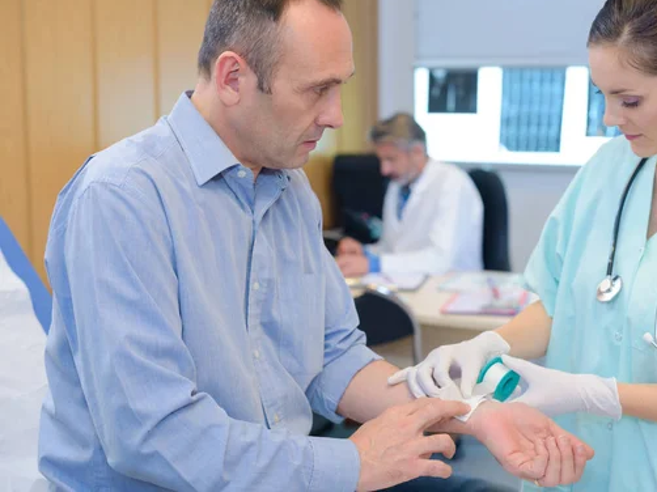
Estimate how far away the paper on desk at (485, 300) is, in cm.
278.5
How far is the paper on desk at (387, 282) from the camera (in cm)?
309.8
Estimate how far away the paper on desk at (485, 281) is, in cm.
311.3
